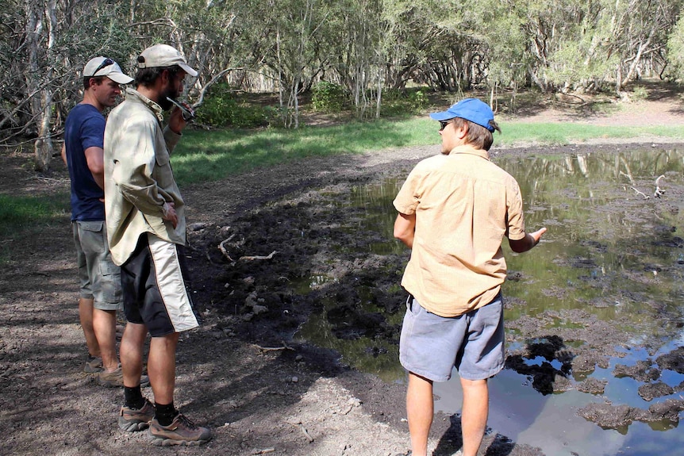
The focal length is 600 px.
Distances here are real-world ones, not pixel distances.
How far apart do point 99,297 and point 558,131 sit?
1917 cm

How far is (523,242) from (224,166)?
11667mm

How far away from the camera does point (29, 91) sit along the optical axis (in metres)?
9.94

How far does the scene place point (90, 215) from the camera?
377 centimetres

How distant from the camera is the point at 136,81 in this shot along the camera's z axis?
313 cm

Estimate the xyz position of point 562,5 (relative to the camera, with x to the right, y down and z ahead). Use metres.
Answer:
(9.50, -9.55, 25.62)

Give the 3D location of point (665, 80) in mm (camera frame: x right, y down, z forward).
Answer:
(21082, -9623, 38875)

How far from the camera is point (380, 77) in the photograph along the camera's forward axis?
2447cm

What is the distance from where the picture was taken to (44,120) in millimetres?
11836

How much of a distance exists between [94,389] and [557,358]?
3502 millimetres

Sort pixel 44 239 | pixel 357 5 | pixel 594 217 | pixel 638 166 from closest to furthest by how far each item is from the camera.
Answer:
pixel 44 239, pixel 594 217, pixel 638 166, pixel 357 5

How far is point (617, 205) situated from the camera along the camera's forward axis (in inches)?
424

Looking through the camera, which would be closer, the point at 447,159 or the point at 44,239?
the point at 447,159

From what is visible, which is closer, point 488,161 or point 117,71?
point 488,161

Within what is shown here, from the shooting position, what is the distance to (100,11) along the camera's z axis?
11.9 metres

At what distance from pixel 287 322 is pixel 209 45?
14.9 metres

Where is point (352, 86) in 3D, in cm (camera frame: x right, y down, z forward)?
(48, -639, 2698)

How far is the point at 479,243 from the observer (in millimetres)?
2801

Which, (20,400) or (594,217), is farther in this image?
(594,217)

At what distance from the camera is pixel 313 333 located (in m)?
5.41

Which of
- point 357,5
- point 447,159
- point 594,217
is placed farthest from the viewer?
point 357,5

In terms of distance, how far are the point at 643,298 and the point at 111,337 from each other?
522cm

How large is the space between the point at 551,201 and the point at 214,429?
30.2 feet
